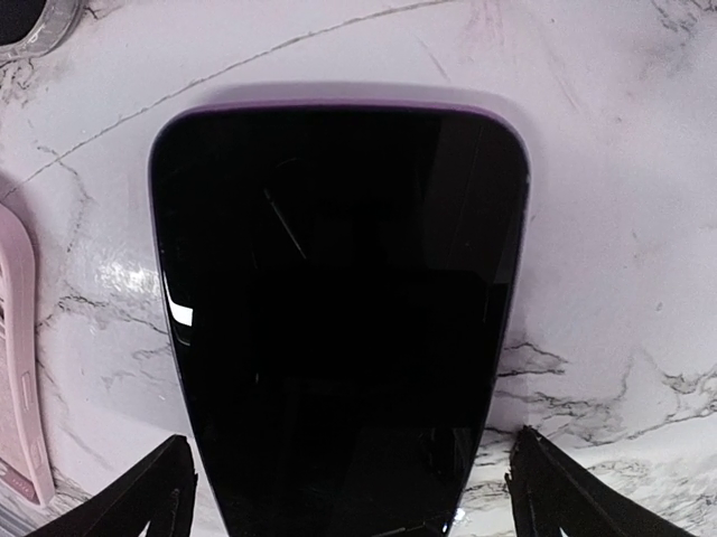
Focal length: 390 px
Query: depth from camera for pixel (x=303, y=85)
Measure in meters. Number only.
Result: 0.066
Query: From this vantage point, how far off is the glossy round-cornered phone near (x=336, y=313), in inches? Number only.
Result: 3.0
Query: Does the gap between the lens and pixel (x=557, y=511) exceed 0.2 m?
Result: No
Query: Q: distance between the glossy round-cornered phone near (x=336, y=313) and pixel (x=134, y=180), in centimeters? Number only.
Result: 5.2
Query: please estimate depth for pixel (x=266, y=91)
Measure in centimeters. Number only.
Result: 6.7
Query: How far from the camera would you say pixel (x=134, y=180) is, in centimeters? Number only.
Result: 7.4
